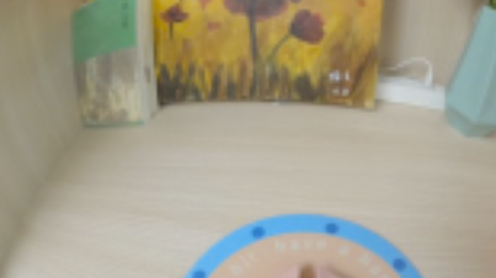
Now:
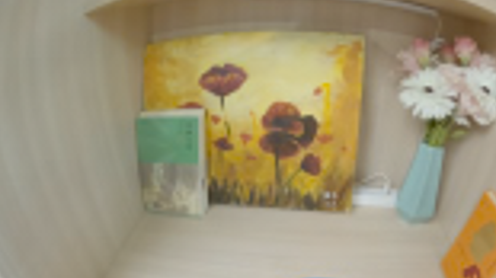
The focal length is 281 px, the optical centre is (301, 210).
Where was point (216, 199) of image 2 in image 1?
[167, 96]
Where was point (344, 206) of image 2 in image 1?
[362, 97]
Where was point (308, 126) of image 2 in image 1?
out of view
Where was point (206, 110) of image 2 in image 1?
out of view
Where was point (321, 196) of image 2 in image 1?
[325, 78]
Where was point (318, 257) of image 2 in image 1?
[315, 174]
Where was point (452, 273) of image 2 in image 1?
out of view
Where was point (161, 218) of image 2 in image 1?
[97, 133]
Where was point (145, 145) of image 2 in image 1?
[80, 40]
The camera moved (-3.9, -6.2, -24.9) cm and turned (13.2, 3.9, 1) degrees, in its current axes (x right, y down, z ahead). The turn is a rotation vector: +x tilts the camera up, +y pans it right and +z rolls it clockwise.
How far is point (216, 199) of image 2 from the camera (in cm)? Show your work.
Match in image 1: (167, 96)
Lens distortion: too large to triangulate
Estimated depth ≈ 65.3 cm
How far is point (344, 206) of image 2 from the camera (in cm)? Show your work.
Match in image 1: (362, 97)
Lens distortion: too large to triangulate
Estimated depth ≈ 64.1 cm
